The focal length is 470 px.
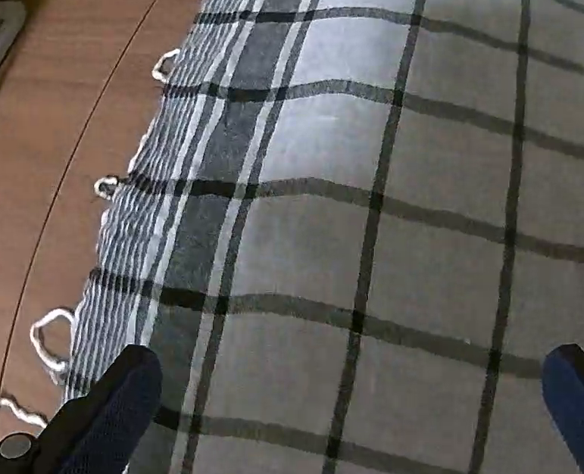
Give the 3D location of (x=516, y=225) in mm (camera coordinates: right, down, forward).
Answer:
(99, -5, 189)

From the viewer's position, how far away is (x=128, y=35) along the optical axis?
0.888 ft

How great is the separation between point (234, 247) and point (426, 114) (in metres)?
0.110

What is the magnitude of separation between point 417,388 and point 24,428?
0.674 ft

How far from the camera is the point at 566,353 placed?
3.68 inches

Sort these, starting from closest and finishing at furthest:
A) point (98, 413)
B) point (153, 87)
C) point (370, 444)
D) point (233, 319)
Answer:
point (98, 413)
point (370, 444)
point (233, 319)
point (153, 87)

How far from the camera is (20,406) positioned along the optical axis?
213mm

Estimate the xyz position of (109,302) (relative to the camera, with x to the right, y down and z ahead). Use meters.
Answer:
(-0.090, 0.032, 0.214)

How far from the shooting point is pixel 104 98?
257mm

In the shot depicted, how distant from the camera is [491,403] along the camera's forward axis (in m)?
0.170

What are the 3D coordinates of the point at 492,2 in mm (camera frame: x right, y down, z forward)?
(112, -135, 225)

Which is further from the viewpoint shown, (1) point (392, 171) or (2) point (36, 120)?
(2) point (36, 120)

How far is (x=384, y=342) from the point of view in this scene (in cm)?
18.6

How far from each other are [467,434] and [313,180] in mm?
130

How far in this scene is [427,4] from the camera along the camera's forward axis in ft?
0.754

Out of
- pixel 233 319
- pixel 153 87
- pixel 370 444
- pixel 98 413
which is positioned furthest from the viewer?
pixel 153 87

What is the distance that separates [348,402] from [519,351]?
75 mm

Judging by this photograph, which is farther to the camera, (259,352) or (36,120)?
(36,120)

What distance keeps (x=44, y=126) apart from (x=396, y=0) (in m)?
0.229

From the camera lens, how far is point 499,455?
16.3cm

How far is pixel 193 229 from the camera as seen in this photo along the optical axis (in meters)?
0.215

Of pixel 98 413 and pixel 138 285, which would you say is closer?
pixel 98 413

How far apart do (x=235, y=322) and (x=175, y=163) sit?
0.085m
